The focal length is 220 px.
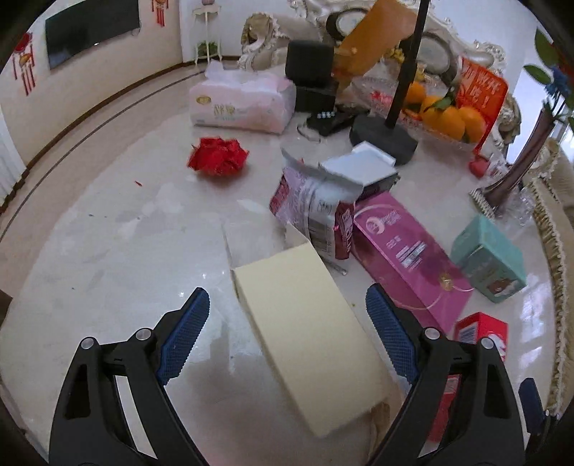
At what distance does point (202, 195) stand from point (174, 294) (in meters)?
0.097

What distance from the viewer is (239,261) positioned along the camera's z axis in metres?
0.162

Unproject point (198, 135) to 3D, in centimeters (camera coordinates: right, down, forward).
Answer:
(-11.9, -13.2, 25.9)

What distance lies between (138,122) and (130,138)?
277 mm

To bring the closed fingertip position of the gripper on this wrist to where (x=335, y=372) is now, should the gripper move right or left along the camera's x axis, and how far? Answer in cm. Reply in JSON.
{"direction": "right", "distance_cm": 2.1}

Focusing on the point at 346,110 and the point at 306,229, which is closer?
the point at 306,229

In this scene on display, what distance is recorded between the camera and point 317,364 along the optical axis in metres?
0.083

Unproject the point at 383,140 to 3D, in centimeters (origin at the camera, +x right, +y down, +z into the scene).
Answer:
(12.7, -12.2, 25.1)

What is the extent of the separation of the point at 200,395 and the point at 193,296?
2.86 inches

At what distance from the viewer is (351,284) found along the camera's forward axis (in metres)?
0.157

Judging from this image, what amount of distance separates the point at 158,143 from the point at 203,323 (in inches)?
10.31

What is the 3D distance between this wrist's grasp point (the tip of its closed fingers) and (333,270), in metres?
0.049

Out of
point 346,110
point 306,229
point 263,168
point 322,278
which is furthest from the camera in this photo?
point 346,110

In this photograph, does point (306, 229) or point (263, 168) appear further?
point (263, 168)

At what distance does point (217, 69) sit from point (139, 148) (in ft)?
0.506

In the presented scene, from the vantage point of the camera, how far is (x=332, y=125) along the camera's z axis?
10.85 inches

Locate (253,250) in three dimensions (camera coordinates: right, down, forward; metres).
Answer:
(-0.025, 0.013, 0.169)

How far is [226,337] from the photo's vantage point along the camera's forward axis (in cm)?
12.9

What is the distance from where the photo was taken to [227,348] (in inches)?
4.90

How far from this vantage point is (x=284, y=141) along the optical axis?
26.1 centimetres

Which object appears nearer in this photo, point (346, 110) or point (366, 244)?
point (366, 244)

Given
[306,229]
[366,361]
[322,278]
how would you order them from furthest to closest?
[306,229], [322,278], [366,361]

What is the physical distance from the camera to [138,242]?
0.531 ft

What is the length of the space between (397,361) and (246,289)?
0.246ft

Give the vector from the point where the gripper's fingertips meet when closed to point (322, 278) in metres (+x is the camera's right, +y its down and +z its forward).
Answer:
(0.018, -0.012, -0.022)

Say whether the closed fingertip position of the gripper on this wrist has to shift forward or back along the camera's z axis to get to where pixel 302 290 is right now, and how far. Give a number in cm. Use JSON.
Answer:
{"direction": "back", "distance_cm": 2.7}

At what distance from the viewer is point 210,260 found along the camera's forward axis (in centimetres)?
16.0
